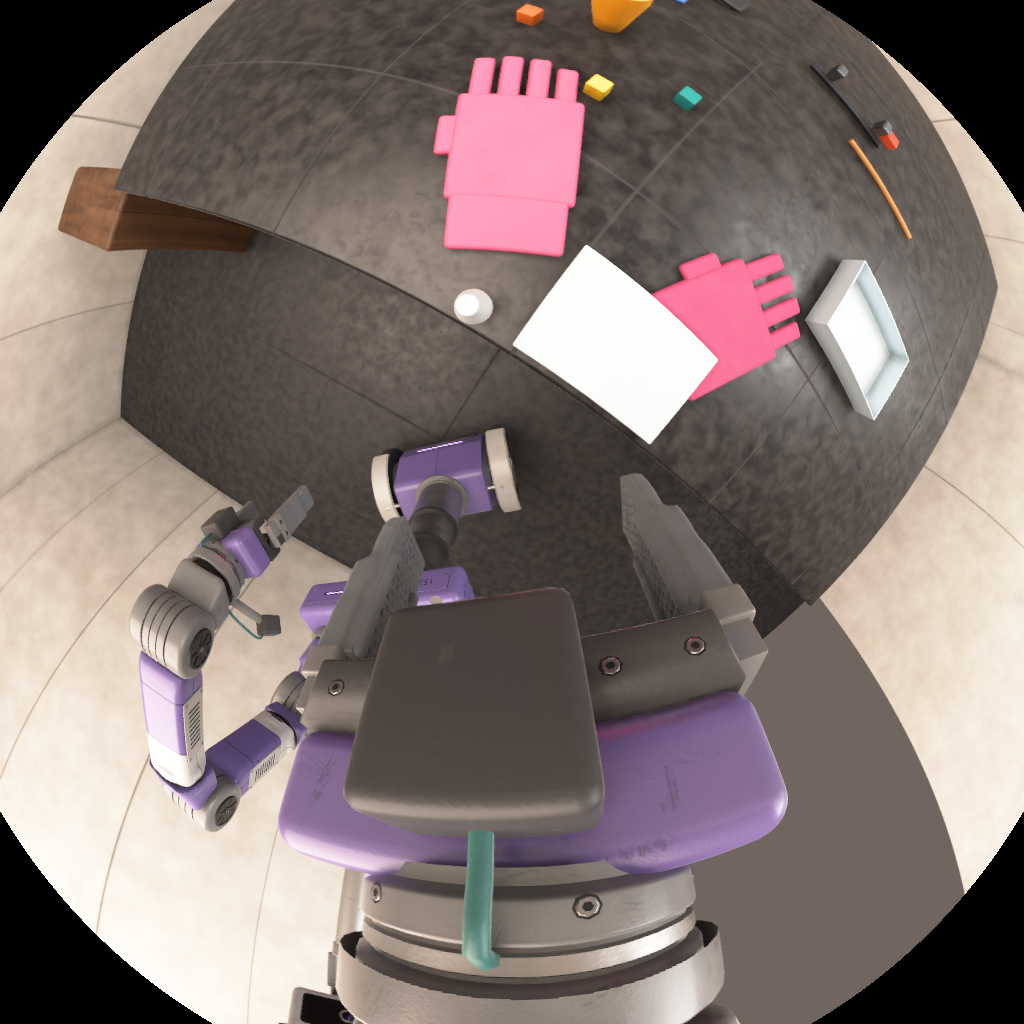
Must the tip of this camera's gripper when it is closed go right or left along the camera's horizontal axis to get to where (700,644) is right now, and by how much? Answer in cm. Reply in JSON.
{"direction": "right", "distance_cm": 3.6}

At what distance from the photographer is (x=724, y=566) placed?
1.967m

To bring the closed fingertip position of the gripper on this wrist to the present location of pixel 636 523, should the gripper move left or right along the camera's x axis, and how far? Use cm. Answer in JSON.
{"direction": "right", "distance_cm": 4.2}

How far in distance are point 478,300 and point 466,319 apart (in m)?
0.053

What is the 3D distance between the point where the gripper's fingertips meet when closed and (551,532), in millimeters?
1668

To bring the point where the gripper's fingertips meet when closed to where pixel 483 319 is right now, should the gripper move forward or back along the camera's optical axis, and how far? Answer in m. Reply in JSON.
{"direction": "forward", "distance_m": 0.345}

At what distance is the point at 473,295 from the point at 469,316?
0.108 feet

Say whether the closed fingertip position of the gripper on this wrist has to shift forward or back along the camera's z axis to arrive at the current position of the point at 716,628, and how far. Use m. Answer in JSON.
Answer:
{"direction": "back", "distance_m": 0.095}

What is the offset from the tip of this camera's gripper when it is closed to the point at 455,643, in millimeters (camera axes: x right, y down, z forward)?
(-10, 14, -109)

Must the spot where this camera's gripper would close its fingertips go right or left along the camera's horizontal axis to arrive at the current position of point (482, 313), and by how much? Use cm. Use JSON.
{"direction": "left", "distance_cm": 4.6}

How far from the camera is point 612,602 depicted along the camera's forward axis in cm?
208.7

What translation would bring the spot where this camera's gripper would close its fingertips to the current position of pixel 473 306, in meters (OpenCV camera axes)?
(-0.054, -0.285, 0.274)

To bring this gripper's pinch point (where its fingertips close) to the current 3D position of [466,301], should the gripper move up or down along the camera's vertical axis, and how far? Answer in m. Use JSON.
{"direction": "up", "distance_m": 0.292}

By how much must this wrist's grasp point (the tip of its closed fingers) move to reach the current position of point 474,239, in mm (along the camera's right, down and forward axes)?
(-63, -448, 304)

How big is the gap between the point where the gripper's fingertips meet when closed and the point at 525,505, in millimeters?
1571

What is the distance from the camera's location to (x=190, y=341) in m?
1.186

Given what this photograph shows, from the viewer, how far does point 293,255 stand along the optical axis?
1.064m

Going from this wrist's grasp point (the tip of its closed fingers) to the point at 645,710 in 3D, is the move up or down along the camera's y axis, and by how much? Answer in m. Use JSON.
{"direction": "down", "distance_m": 0.031}

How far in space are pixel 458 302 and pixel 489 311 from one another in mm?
83

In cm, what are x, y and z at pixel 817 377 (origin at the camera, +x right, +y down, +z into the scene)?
(70.8, -31.2, 57.3)
